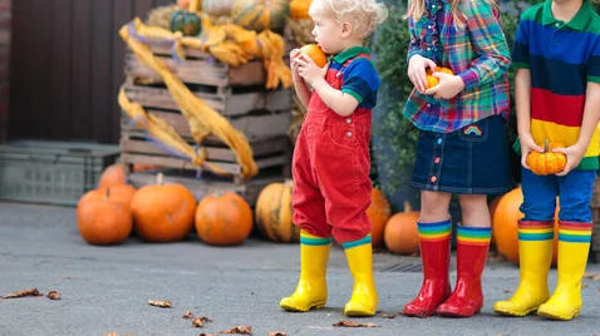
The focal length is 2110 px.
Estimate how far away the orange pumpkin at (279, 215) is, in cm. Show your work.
Edge pixels: (276, 182), (276, 242)
Real size ≈ 31.2 cm
Size in the image = 242 − 182 = 60 px
Distance from the camera = focal length × real size ÷ size in the image = 2110 × 31.2 ÷ 60 = 1097.2 cm
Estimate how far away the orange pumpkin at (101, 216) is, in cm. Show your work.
Edge pixels: (104, 187), (104, 245)
Real size ≈ 29.0 cm
Size in the image = 245 − 187 = 58 px
Distance from the camera = focal length × real size ÷ size in the image = 2110 × 29.0 ÷ 58 = 1055.0 cm
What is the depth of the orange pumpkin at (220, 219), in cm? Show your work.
Edge pixels: (194, 219), (253, 219)
Real size ≈ 29.8 cm
Size in the image = 253 − 194 = 59 px
Distance from the camera = focal length × real size ÷ size in the image = 2110 × 29.8 ÷ 59 = 1065.7 cm
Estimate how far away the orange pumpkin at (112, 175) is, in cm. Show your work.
Edge pixels: (98, 180), (126, 180)
Real size ≈ 15.8 cm
Size in the image = 126 − 98 = 28 px
Distance from the camera = focal length × real size ÷ size in the image = 2110 × 15.8 ÷ 28 = 1190.6 cm
